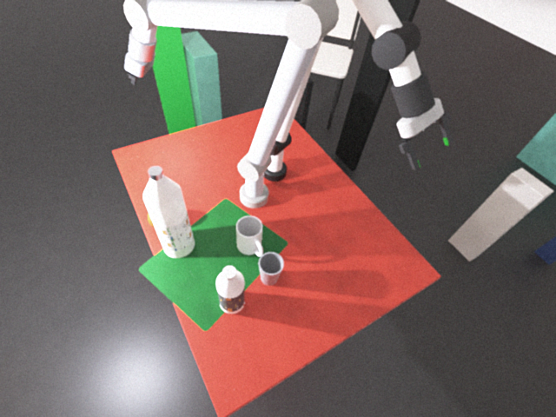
less depth (the bottle seen at x=168, y=214 vs the mug seen at x=249, y=229): The bottle.
the cup seen at x=270, y=267 z-depth: 89.0cm.
sensor-to-spot at x=197, y=326 distance: 80.2cm.
distant one of the spot at x=281, y=145, the spot at x=155, y=1: The spot at x=281, y=145.
